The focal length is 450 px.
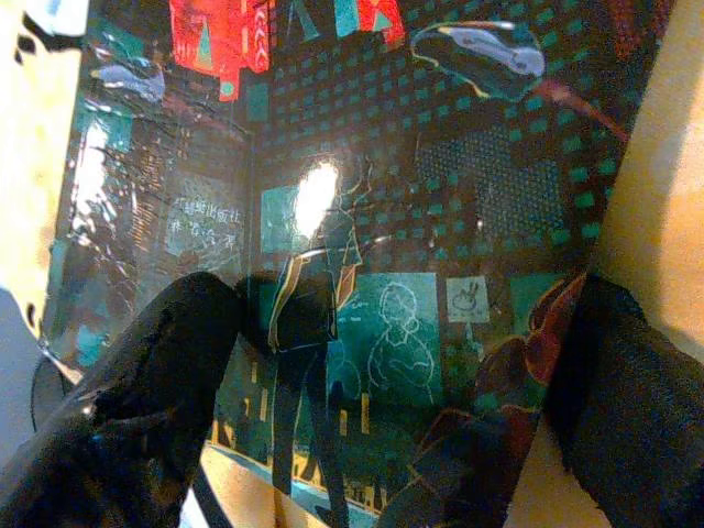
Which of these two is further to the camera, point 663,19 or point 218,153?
point 218,153

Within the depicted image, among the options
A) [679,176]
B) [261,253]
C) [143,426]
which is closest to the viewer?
[143,426]

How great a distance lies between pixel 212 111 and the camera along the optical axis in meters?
0.113

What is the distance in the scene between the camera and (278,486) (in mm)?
96

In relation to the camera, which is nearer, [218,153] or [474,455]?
[474,455]

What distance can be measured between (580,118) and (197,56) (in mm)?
95

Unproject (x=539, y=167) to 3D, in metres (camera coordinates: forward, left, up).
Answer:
(0.071, -0.030, 0.015)

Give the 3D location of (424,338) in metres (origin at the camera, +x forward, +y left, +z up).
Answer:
(0.080, -0.013, -0.014)

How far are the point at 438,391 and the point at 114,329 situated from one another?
102 mm

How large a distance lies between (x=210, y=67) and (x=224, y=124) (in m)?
0.017

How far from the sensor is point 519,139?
0.073 metres

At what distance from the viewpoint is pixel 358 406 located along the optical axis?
0.283 ft

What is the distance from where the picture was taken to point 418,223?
8.2 centimetres

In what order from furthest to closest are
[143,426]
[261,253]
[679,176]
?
[261,253] → [679,176] → [143,426]

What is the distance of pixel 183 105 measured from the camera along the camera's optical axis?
0.391 feet

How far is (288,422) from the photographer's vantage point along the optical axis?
0.097m

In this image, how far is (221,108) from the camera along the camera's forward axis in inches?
4.39

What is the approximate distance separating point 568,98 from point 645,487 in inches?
2.28

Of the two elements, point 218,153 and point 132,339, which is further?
point 218,153

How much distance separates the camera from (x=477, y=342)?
7.5 cm

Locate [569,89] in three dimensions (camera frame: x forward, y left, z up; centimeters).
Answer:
(6.9, -3.4, 2.6)

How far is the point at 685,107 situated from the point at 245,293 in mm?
95

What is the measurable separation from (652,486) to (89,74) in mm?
169
